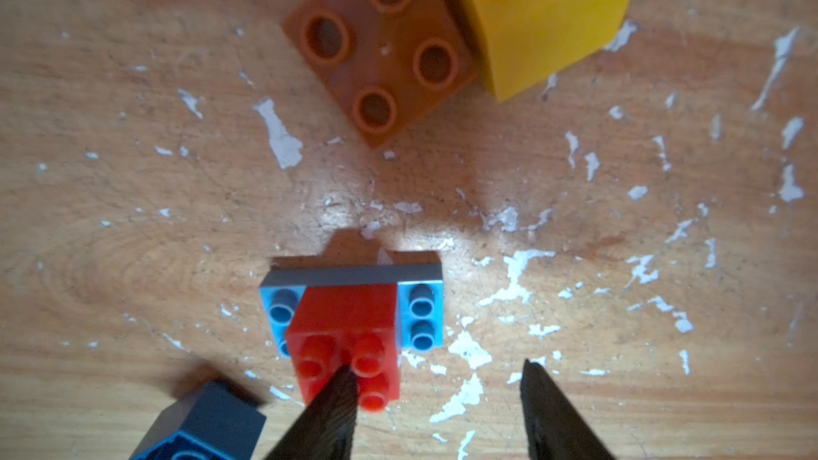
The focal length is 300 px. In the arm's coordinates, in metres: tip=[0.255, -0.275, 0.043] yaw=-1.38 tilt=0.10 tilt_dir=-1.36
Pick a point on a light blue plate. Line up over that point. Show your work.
Light blue plate: at (421, 319)
Spot straight below the gripper: (429, 332)
Error right in the image: about -0.003 m
Error up in the image: about 0.008 m
Image right, in the arm's axes = (cos(yaw), sin(yaw)) = (cos(-1.38), sin(-1.38)) = (0.190, -0.982)
Image up, in the arm's axes = (-sin(yaw), cos(yaw)) = (0.982, 0.190)
Move = error right * image right + error up * image up = -0.003 * (0.190, -0.982) + 0.008 * (0.982, 0.190) = (0.007, 0.004) m
Target = tip + move = (0.255, -0.275) + (0.007, 0.004) = (0.262, -0.271) m
Length of the move = sqrt(0.007^2 + 0.004^2) = 0.008 m
Lined up before moving (within 0.02 m)? 0.008 < 0.02, so yes
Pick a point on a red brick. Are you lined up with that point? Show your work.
Red brick: at (346, 341)
Spot straight below the gripper: (429, 332)
Error right in the image: about -0.026 m
Error up in the image: about 0.014 m, ignoring height (the point only appears below the landing spot because of the viewpoint)
Image right, in the arm's axes = (cos(yaw), sin(yaw)) = (cos(-1.38), sin(-1.38)) = (0.190, -0.982)
Image up, in the arm's axes = (-sin(yaw), cos(yaw)) = (0.982, 0.190)
Move = error right * image right + error up * image up = -0.026 * (0.190, -0.982) + 0.014 * (0.982, 0.190) = (0.009, 0.028) m
Target = tip + move = (0.255, -0.275) + (0.009, 0.028) = (0.264, -0.247) m
Length of the move = sqrt(0.009^2 + 0.028^2) = 0.029 m
Lined up (within 0.02 m)? 0.029 >= 0.02, so no
